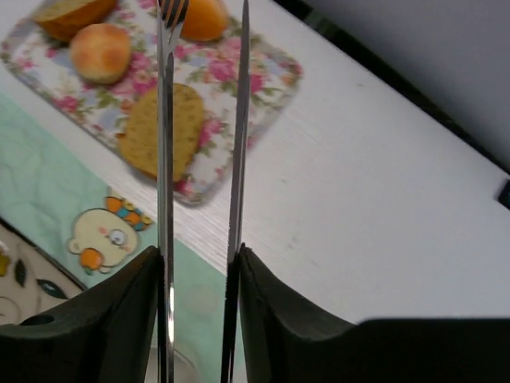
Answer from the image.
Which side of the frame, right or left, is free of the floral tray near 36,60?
right
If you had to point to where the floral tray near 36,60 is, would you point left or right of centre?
left
